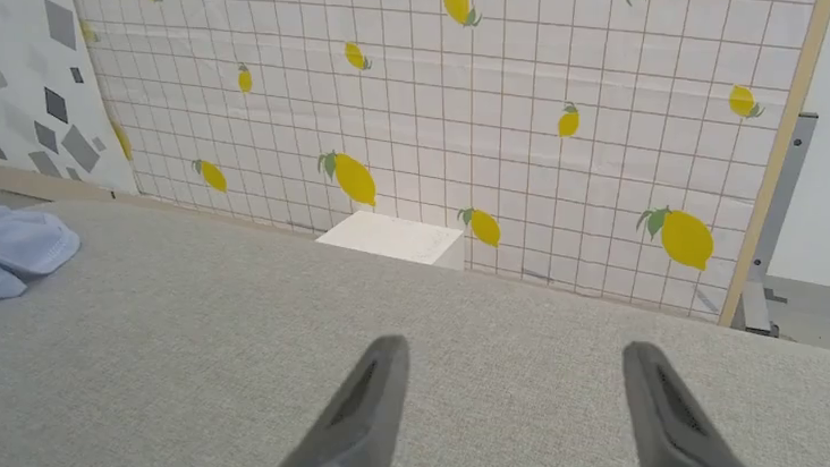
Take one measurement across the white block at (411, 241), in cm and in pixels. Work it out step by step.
Actual size: about 24.0 cm
Edges: (336, 226), (461, 251)
Size in pixels = sqrt((461 - 336)^2 + (251 - 226)^2) = 127 px
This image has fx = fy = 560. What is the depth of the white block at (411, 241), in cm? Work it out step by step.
Distance = focal length * actual size / size in pixels = 560 * 24.0 / 127 = 105.8 cm
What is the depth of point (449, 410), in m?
0.299
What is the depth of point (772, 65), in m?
0.711
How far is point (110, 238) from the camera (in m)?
0.478
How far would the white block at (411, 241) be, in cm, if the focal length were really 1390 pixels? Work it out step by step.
Distance = focal length * actual size / size in pixels = 1390 * 24.0 / 127 = 262.7 cm
